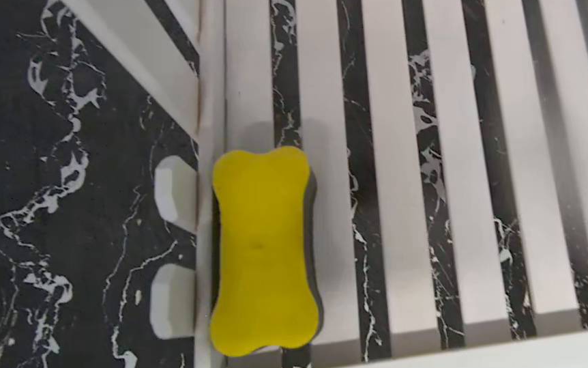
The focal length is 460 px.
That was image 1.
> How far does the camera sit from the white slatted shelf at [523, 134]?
The z-distance from the camera to the white slatted shelf at [523, 134] is 0.190 meters.
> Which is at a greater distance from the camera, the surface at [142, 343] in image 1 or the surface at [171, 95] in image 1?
Between the surface at [171, 95] in image 1 and the surface at [142, 343] in image 1, the one that lies farther from the camera is the surface at [142, 343] in image 1.
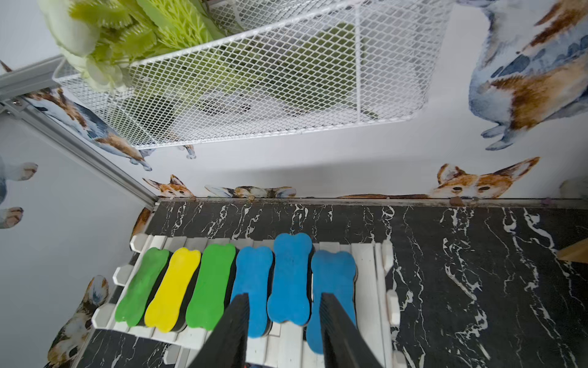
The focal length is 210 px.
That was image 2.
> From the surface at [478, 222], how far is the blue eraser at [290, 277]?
Measured point to point, the surface at [478, 222] and the blue eraser at [290, 277] are 0.467 meters apart.
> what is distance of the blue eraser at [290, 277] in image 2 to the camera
The camera is separated from the blue eraser at [290, 277] in image 2 by 0.182 meters.
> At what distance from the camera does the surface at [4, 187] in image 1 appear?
Along the camera's viewing axis, the surface at [4, 187] in image 1 is 0.371 meters out.
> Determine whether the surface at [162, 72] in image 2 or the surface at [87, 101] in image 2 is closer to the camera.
Of the surface at [162, 72] in image 2 and the surface at [87, 101] in image 2, the camera is closer to the surface at [162, 72] in image 2.
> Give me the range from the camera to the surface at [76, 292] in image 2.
The camera sees the surface at [76, 292] in image 2 at a depth of 0.577 meters.
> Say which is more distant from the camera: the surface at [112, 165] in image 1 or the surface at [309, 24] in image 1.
Out of the surface at [112, 165] in image 1 and the surface at [309, 24] in image 1, the one further from the camera is the surface at [112, 165] in image 1.
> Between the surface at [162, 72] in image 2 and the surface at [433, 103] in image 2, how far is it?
The distance of the surface at [433, 103] in image 2 from the surface at [162, 72] in image 2 is about 0.374 meters.
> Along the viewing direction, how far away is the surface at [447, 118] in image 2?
In camera coordinates, the surface at [447, 118] in image 2 has a depth of 0.336 meters.
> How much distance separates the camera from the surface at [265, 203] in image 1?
Seen from the camera, the surface at [265, 203] in image 1 lies at a depth of 0.184 meters.
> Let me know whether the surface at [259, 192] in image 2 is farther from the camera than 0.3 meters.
Yes
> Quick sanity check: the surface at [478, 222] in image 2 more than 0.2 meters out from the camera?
Yes
